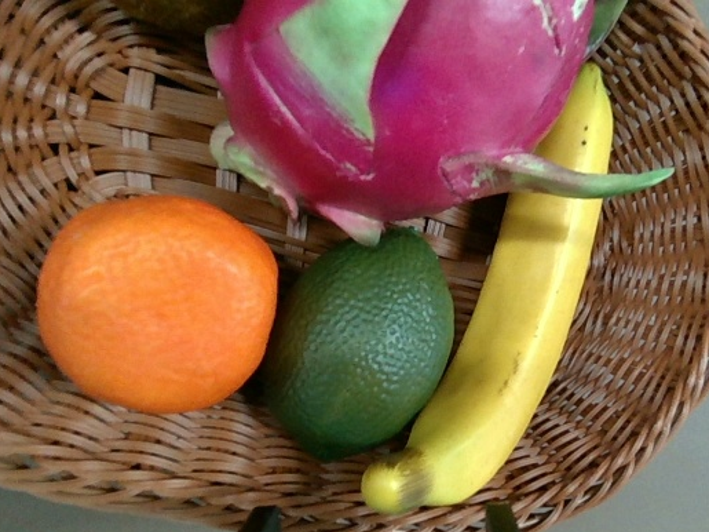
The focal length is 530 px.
In a left-right mirrored copy of the photo, which side of the yellow banana is the magenta dragon fruit at column 402, row 95 on, left or right?
right
Is the sign of range_to(the yellow banana) minus range_to(the magenta dragon fruit at column 402, row 95) negative or positive?
positive
If you guide a person sharing the camera's view toward the yellow banana by clock directions, with 12 straight ahead, is it closer to 9 o'clock or 3 o'clock?
3 o'clock
